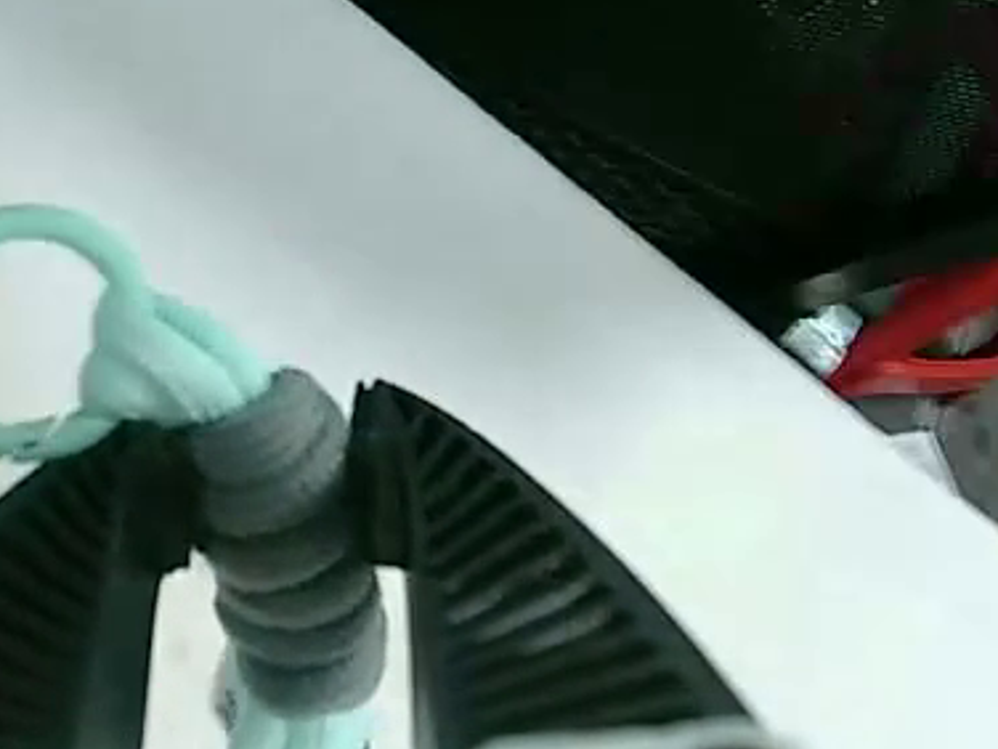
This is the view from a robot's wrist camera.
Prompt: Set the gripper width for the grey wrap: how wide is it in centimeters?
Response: 1.5 centimetres

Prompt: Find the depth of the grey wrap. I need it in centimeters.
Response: 12.5 centimetres

